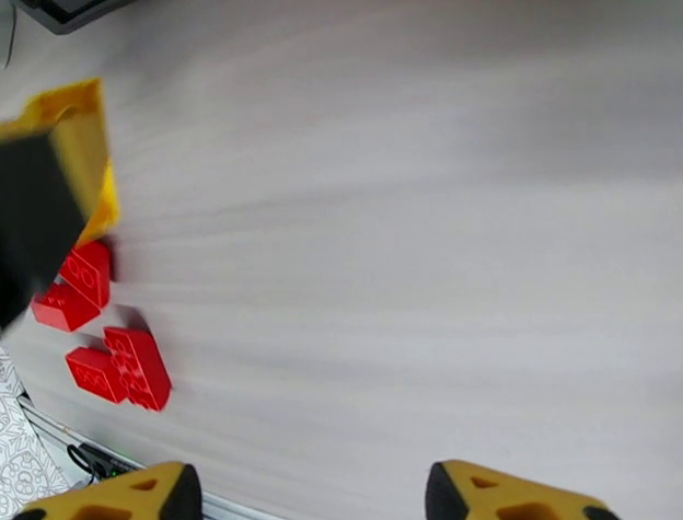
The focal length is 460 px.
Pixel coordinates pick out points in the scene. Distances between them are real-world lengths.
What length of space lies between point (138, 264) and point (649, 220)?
10.53 inches

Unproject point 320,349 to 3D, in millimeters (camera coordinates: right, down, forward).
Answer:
(-10, 44, 223)

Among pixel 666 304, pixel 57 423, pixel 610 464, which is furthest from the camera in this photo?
pixel 57 423

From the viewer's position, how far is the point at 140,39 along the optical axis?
199 mm

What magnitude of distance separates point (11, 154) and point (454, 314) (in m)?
0.17

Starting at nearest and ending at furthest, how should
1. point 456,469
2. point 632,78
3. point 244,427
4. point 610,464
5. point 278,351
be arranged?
1. point 456,469
2. point 632,78
3. point 610,464
4. point 278,351
5. point 244,427

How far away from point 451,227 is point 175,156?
138 millimetres

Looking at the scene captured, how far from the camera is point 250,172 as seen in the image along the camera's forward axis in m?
0.20

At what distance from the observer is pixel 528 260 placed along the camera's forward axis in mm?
162

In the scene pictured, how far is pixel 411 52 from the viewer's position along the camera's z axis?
0.15 meters

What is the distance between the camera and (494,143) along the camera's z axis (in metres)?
0.15

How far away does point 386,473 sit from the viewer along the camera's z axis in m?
0.24

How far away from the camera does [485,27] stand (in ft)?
0.45

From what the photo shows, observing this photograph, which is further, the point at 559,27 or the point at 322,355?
the point at 322,355

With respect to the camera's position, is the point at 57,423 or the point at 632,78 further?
the point at 57,423

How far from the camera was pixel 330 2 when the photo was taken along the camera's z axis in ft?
0.51

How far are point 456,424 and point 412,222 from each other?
100 millimetres

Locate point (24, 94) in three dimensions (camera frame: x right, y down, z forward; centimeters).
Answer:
(-23.4, -12.3, 26.2)

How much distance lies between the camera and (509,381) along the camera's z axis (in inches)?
7.25

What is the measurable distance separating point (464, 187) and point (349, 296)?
71 mm

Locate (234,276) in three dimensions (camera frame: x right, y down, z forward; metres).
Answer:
(-0.054, 0.008, 0.230)

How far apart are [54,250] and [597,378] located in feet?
0.70

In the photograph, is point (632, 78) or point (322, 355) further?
point (322, 355)
